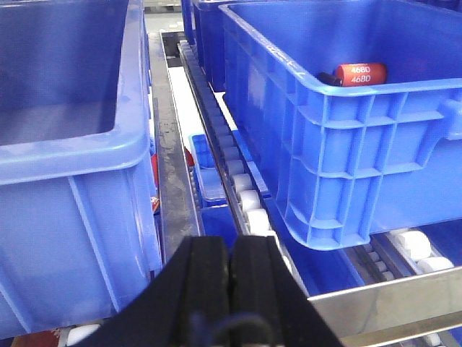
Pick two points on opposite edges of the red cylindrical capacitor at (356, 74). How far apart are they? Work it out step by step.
Real size ~ 8.8 cm
Opposite edges: (336, 75), (385, 74)
Size in the image = sqrt((385 - 336)**2 + (75 - 74)**2) = 49 px
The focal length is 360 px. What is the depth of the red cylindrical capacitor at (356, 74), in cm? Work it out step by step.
Distance from the camera = focal length * real size / size in the image = 360 * 8.8 / 49 = 64.7 cm
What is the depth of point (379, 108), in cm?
26.7
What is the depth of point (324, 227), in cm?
32.5
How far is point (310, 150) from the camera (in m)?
0.30
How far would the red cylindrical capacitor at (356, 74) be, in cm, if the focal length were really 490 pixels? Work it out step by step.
Distance from the camera = focal length * real size / size in the image = 490 * 8.8 / 49 = 88.0 cm
